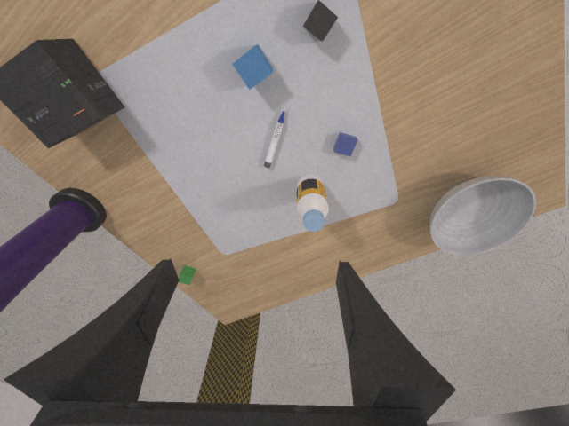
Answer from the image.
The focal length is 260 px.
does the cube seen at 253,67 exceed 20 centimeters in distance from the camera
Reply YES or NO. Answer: YES
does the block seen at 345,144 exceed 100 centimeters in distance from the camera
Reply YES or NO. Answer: NO
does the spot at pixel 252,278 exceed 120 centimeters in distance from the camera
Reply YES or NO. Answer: NO
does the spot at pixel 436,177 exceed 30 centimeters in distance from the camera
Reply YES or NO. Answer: YES
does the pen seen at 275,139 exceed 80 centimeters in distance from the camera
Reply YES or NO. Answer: NO
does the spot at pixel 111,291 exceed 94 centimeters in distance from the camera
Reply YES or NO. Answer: YES
